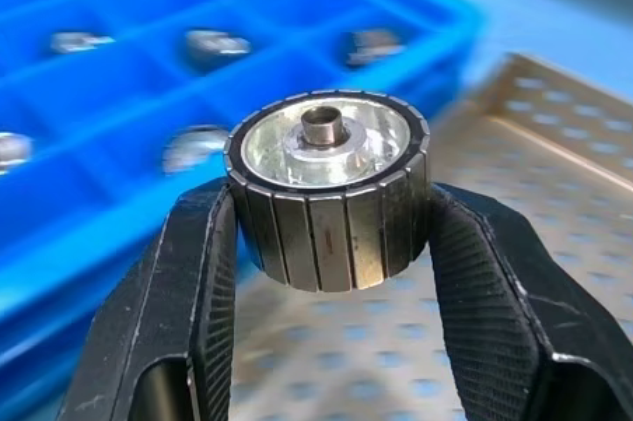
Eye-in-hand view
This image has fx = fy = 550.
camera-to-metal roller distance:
8 centimetres
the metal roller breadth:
3 centimetres
